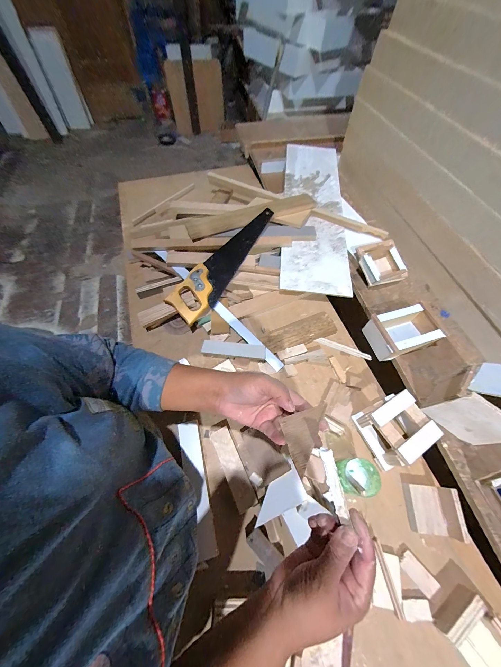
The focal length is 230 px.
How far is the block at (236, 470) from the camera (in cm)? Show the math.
Opposite edges: (217, 428), (249, 508)
Physical span ≈ 16.5 cm
Apparent span = √((249 - 217)² + (508 - 428)²) = 86 px
Distance = focal length · physical span / apparent span = 230 · 16.5 / 86 = 44.1 cm
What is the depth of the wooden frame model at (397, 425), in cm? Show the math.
Opposite edges: (374, 460), (436, 423)
Physical span ≈ 13.6 cm
Apparent span = √((436 - 374)² + (460 - 423)²) = 72 px
Distance = focal length · physical span / apparent span = 230 · 13.6 / 72 = 43.4 cm
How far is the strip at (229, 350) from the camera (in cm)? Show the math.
Opposite edges: (201, 347), (265, 353)
Physical span ≈ 15.2 cm
Apparent span = √((265 - 201)² + (353 - 347)²) = 64 px
Distance = focal length · physical span / apparent span = 230 · 15.2 / 64 = 54.6 cm
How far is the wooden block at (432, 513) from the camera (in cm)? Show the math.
Opposite edges: (403, 483), (470, 541)
Physical span ≈ 15.3 cm
Apparent span = √((470 - 403)² + (541 - 483)²) = 89 px
Distance = focal length · physical span / apparent span = 230 · 15.3 / 89 = 39.5 cm
